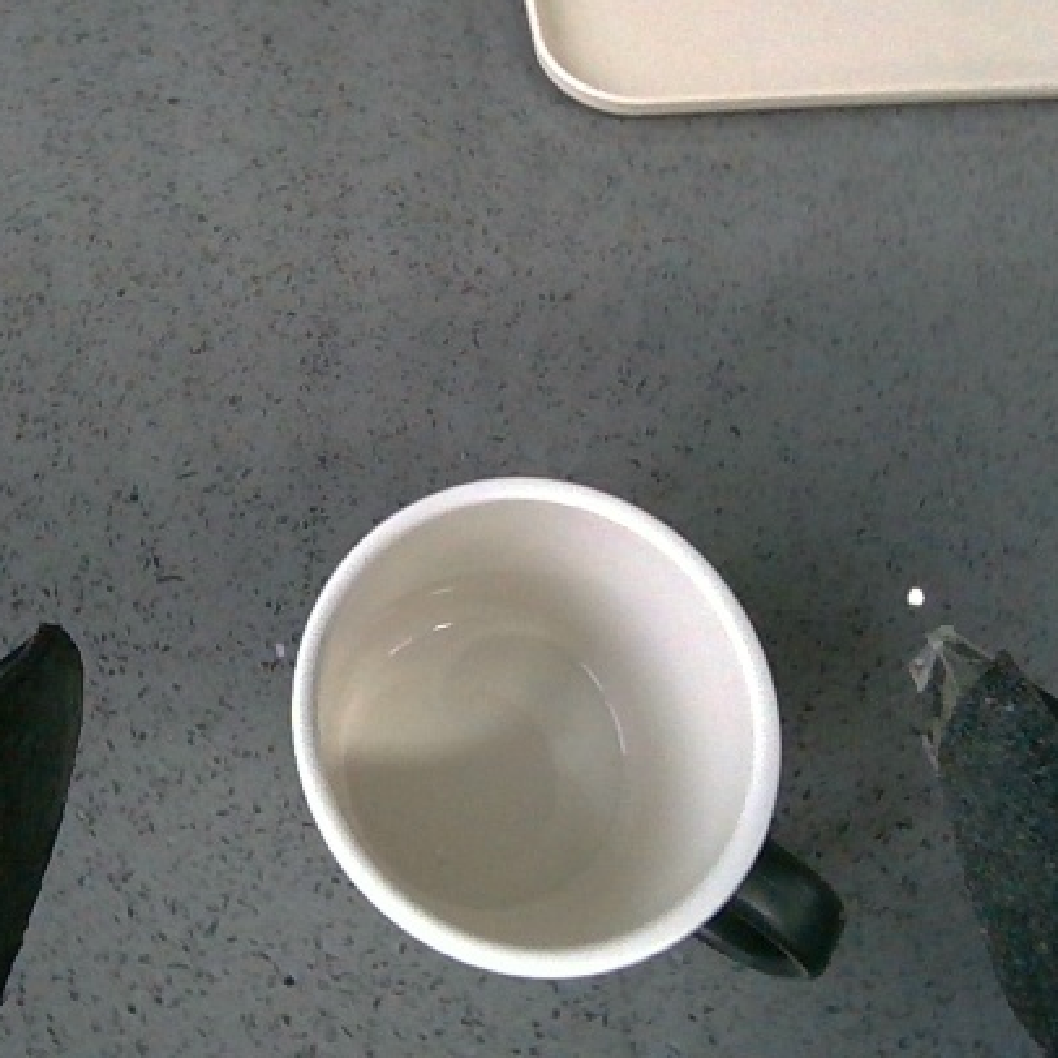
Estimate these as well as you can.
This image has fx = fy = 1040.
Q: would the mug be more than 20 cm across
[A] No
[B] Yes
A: [A] No
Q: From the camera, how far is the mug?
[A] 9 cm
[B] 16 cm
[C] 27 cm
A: [C] 27 cm
